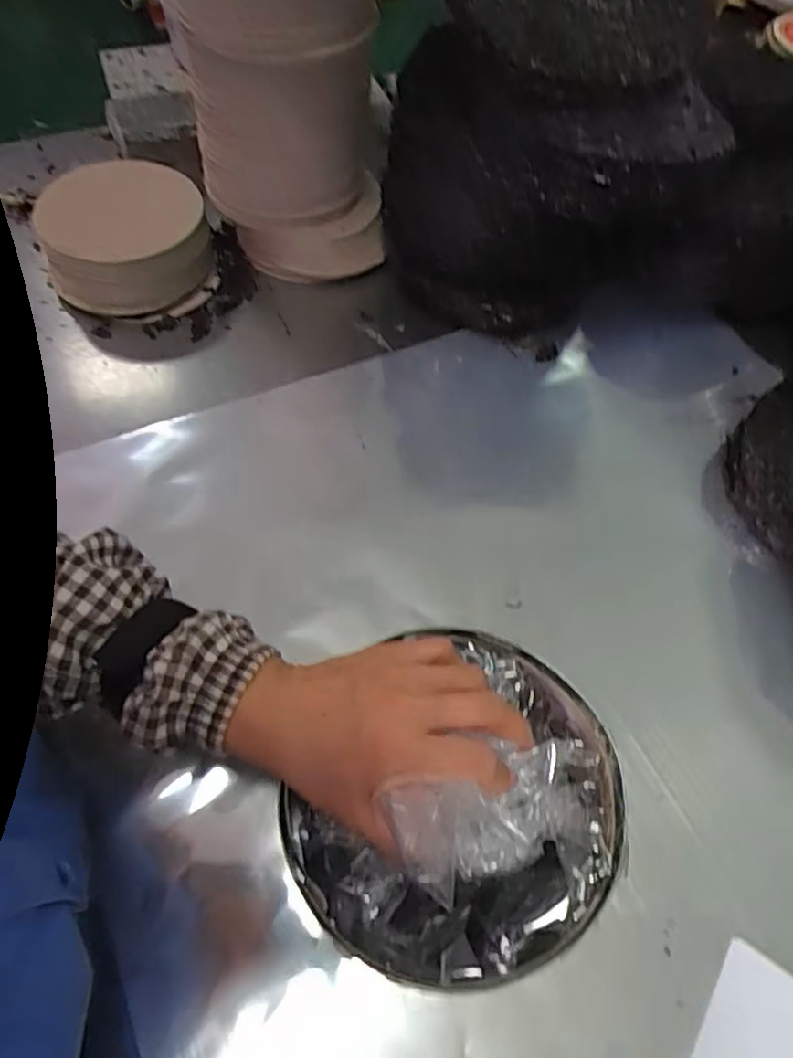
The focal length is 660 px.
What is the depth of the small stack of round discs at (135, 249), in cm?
67.6
